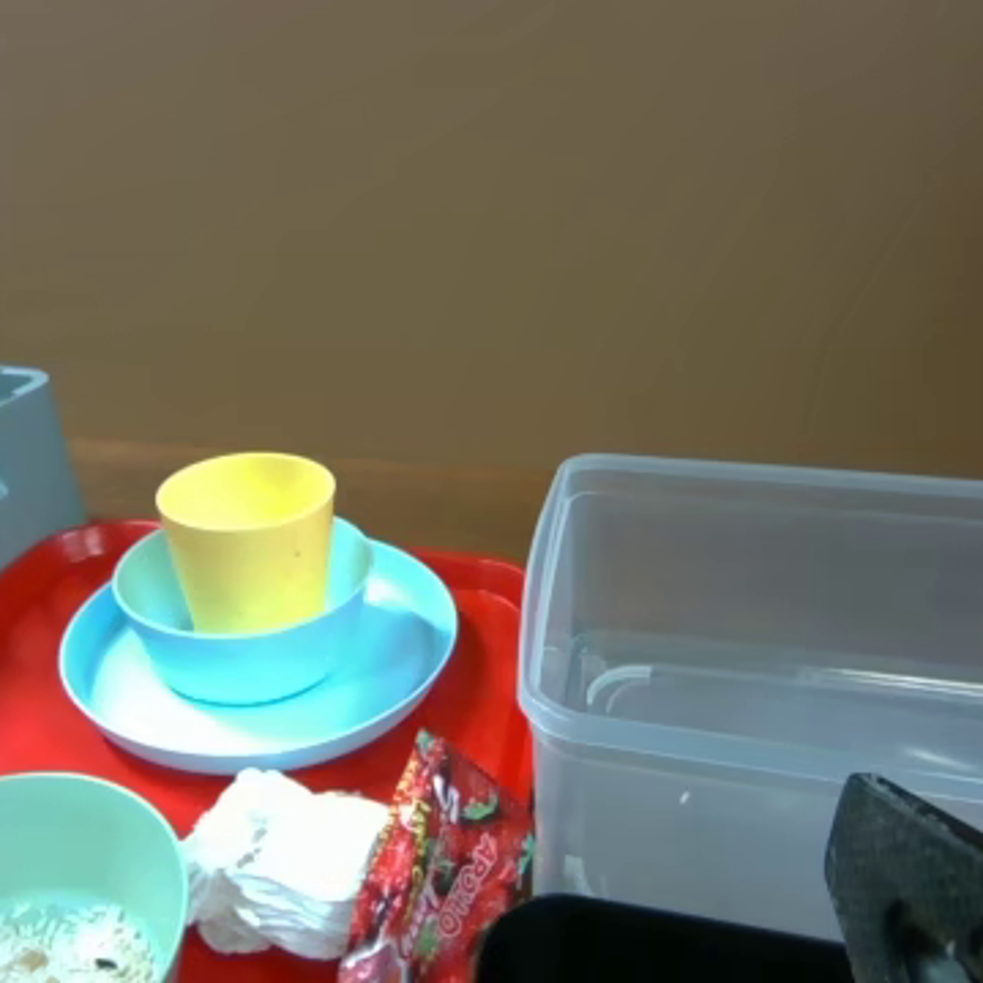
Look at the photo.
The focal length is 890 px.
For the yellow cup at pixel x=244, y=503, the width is 6.5 cm.
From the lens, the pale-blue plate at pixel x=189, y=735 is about 37.2 cm away.
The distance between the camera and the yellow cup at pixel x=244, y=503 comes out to 39.8 cm.
